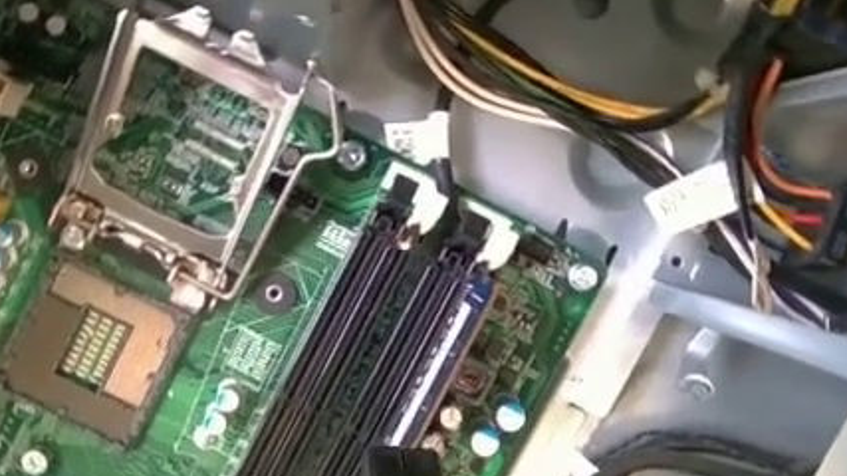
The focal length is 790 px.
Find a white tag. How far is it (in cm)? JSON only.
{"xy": [695, 199], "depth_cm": 19.3}
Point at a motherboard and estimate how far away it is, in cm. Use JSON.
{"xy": [74, 300], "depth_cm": 21.5}
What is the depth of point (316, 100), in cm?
19.8
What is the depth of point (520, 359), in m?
0.221
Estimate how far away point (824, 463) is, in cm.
18.1
